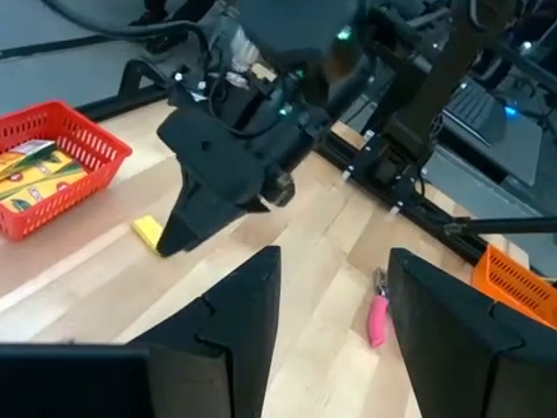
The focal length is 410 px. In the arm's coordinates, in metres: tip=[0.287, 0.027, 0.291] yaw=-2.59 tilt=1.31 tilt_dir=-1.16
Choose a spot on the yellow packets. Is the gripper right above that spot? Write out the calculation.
Yellow packets: at (14, 168)
Where the gripper would land: below the picture
Gap right in the picture ~ -0.189 m
Gap up in the picture ~ 0.269 m
Picture right, in the arm's axes = (cos(yaw), sin(yaw)) = (cos(-2.59), sin(-2.59)) = (-0.852, -0.524)
Picture up, in the arm's axes = (-sin(yaw), cos(yaw)) = (0.524, -0.852)
Move = gap right * picture right + gap up * picture up = -0.189 * (-0.852, -0.524) + 0.269 * (0.524, -0.852) = (0.302, -0.130) m
New position = tip + move = (0.287, 0.027) + (0.302, -0.130) = (0.589, -0.103) m
Length of the move = sqrt(0.302**2 + (-0.130)**2) = 0.329 m
Lined up (within 0.02 m)? 0.329 >= 0.02, so no
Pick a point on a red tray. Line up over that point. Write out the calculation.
Red tray: at (74, 194)
Where the gripper would land: below the picture
Gap right in the picture ~ -0.127 m
Gap up in the picture ~ 0.261 m
Picture right, in the arm's axes = (cos(yaw), sin(yaw)) = (cos(-2.59), sin(-2.59)) = (-0.852, -0.524)
Picture up, in the arm's axes = (-sin(yaw), cos(yaw)) = (0.524, -0.852)
Move = gap right * picture right + gap up * picture up = -0.127 * (-0.852, -0.524) + 0.261 * (0.524, -0.852) = (0.245, -0.156) m
New position = tip + move = (0.287, 0.027) + (0.245, -0.156) = (0.532, -0.129) m
Length of the move = sqrt(0.245**2 + (-0.156)**2) = 0.290 m
Already lined up (within 0.02 m)? 0.290 >= 0.02, so no
